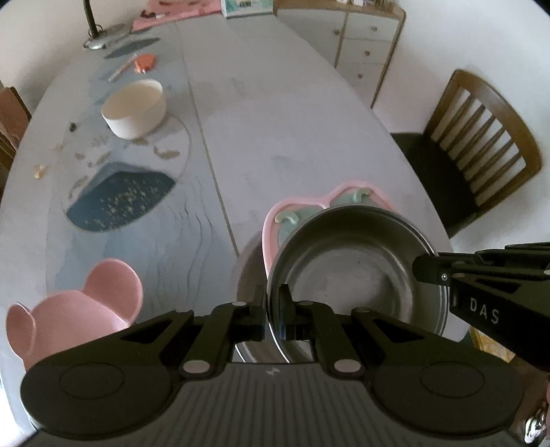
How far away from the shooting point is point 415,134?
33.95 inches

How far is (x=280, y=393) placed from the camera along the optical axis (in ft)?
0.165

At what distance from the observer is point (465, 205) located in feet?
2.424

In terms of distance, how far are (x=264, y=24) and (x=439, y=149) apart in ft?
2.611

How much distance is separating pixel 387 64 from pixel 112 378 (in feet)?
4.637

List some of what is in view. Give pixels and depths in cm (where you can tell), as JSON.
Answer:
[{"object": "table", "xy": [295, 137], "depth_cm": 38.1}, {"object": "pink divided plate", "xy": [275, 213]}, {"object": "pink mouse-eared bowl", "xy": [79, 309], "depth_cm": 21.4}, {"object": "cream round bowl", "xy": [136, 108]}, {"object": "stainless steel bowl", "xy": [357, 271], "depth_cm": 17.4}]

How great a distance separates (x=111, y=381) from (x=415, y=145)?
1.044 metres

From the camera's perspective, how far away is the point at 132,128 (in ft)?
1.116

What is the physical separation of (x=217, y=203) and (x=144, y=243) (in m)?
0.108

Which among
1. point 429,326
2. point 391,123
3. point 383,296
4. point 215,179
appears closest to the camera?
point 429,326

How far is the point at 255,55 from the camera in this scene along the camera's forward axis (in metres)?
0.496

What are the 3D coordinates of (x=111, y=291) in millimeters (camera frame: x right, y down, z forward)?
(-165, 64, 221)

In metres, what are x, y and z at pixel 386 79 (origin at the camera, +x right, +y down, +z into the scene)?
(0.586, -0.766, 1.068)

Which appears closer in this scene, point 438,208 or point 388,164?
point 388,164

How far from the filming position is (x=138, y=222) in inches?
12.24

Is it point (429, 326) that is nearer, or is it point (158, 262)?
point (429, 326)

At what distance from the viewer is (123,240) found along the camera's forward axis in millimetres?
299

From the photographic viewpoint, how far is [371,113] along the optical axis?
1.376 feet
